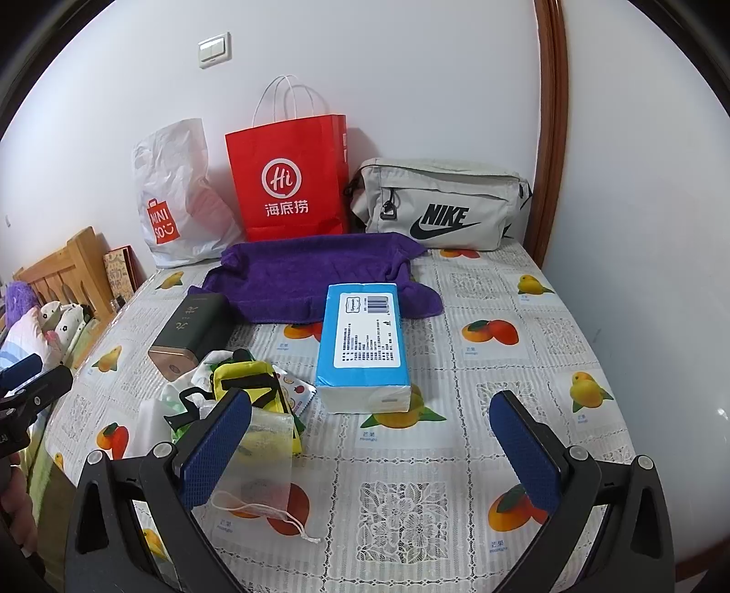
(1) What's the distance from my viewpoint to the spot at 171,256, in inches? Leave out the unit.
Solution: 20.7
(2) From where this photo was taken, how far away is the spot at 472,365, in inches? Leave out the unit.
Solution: 12.8
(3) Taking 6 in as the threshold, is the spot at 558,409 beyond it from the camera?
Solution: Yes.
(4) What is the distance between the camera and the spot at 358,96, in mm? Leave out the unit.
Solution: 491
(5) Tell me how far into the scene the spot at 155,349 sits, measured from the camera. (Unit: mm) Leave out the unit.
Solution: 274
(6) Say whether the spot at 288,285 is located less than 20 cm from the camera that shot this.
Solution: No.
